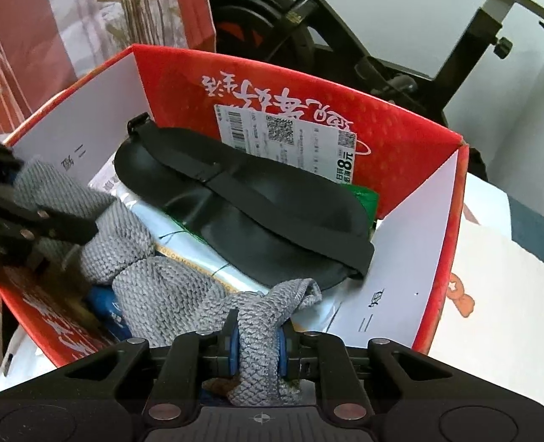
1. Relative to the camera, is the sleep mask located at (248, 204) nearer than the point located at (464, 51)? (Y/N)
Y
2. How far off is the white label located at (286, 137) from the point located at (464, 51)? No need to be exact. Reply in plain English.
Straight-line distance, the point located at (464, 51) to the white label located at (286, 137): 59 centimeters.
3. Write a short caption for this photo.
Gripper reaching into a red-and-white box
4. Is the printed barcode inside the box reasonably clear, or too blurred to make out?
It is reasonably clear, with its bars easy to make out.
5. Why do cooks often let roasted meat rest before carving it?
To keep the juices in
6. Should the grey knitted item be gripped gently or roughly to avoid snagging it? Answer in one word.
Gently
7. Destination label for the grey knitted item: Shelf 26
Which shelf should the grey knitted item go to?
Shelf 26
